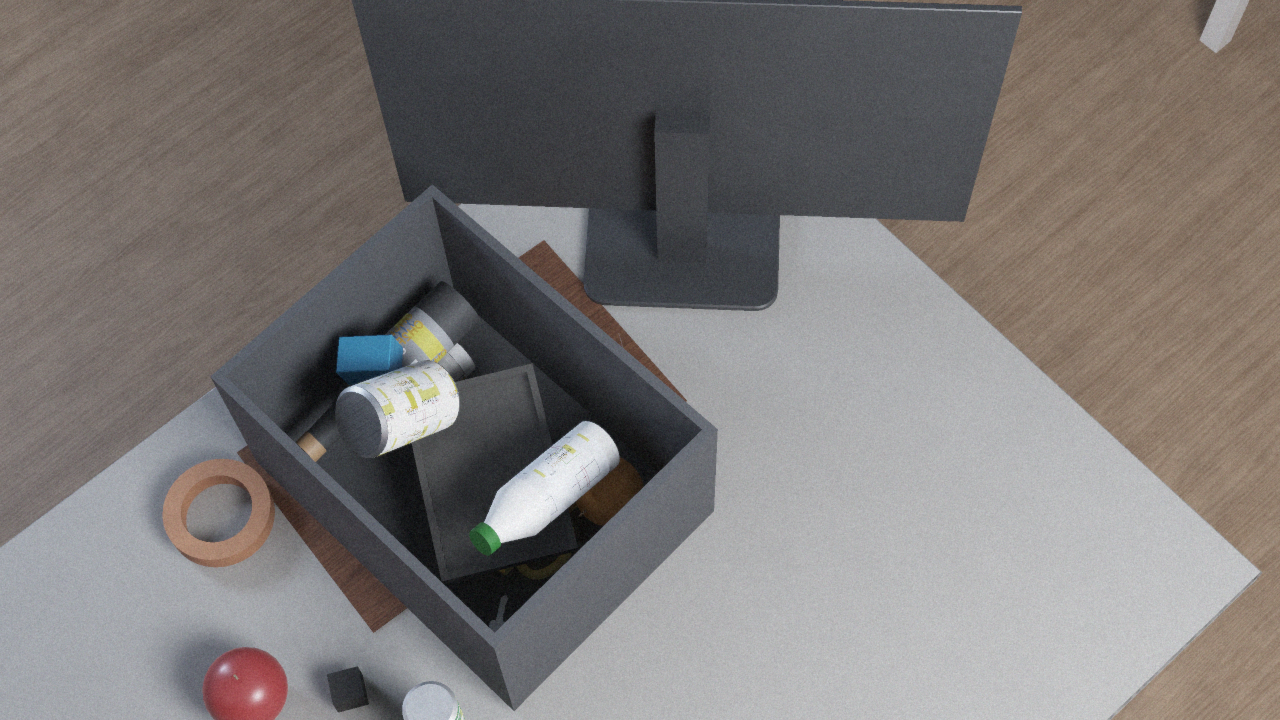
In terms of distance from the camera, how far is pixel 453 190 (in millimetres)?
2024

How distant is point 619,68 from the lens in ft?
5.892

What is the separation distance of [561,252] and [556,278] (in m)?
0.035

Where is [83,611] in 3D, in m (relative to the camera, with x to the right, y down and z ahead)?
(-0.585, 0.264, 1.937)

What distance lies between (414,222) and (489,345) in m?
0.213

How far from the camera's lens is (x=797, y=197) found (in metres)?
1.998

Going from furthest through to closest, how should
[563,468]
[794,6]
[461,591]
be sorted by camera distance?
[461,591] > [563,468] > [794,6]

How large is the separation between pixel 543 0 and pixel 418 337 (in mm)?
415

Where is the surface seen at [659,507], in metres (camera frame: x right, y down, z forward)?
(0.019, 0.144, 1.795)

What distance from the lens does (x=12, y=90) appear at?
2.946 metres

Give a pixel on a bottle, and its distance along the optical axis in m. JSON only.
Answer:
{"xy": [547, 487], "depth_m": 1.788}

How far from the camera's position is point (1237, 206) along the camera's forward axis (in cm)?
280.9

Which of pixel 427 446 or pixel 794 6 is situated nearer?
pixel 794 6

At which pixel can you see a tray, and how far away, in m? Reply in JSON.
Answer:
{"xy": [482, 465], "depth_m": 1.903}

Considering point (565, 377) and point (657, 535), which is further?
point (565, 377)

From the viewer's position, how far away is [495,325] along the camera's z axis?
2050 mm

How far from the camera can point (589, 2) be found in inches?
67.02

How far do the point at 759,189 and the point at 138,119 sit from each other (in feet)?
4.348

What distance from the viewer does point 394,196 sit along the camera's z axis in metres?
2.847
